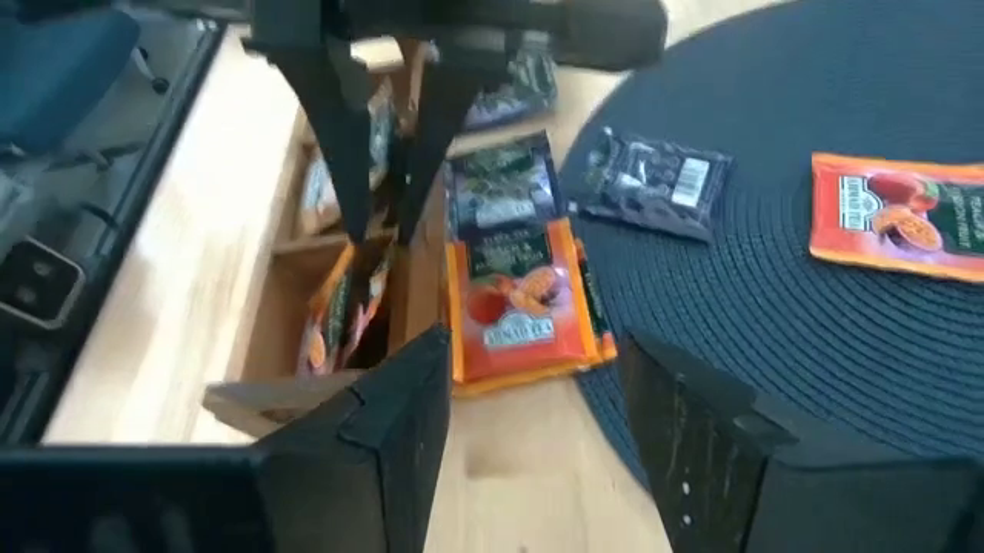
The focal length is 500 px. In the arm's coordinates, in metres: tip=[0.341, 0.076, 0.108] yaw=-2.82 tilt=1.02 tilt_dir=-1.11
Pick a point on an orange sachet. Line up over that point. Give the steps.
Orange sachet: pixel (897, 208)
Going straight down, the gripper lands at: (578, 490)
Error right in the picture: about 0.160 m
Error up in the picture: about 0.114 m
Picture right, in the arm's axes = (cos(yaw), sin(yaw)) = (cos(-2.82), sin(-2.82)) = (-0.949, -0.316)
Picture up, in the arm's axes = (-sin(yaw), cos(yaw)) = (0.316, -0.949)
Move = error right * picture right + error up * picture up = 0.160 * (-0.949, -0.316) + 0.114 * (0.316, -0.949) = (-0.116, -0.159) m
Target = tip + move = (0.341, 0.076) + (-0.116, -0.159) = (0.225, -0.083) m
Distance to move = sqrt((-0.116)^2 + (-0.159)^2) = 0.197 m
Lined up already (within 0.02 m)? 0.197 >= 0.02, so no
